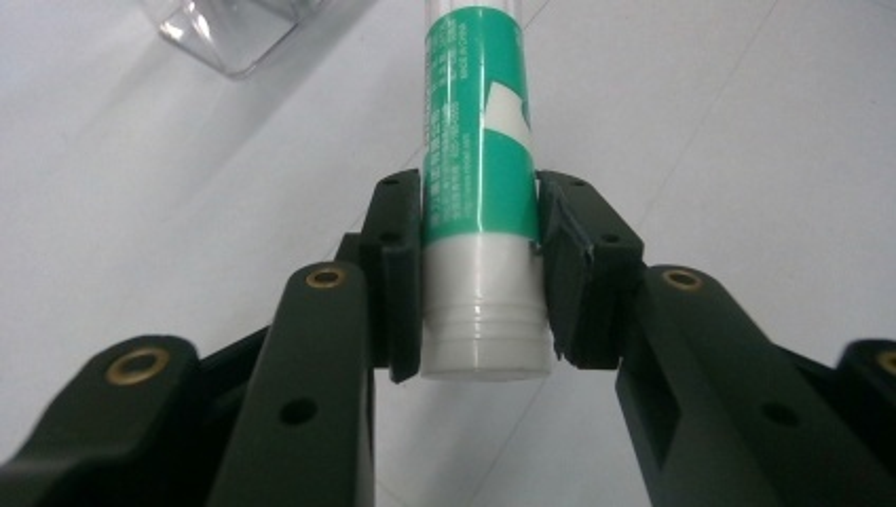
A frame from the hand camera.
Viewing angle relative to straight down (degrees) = 22
